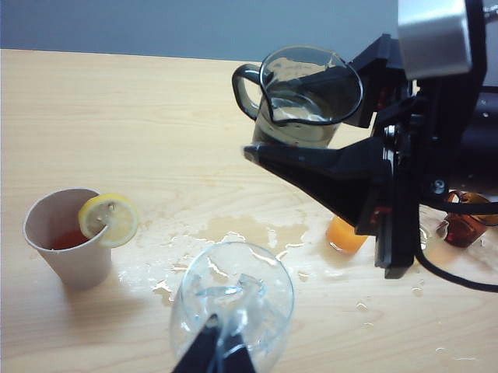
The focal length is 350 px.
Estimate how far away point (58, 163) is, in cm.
49.1
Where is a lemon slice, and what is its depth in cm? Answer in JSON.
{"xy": [111, 210], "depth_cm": 33.4}
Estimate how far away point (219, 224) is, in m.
0.47
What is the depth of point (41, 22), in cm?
65.9
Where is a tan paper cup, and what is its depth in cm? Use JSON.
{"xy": [82, 266], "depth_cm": 34.1}
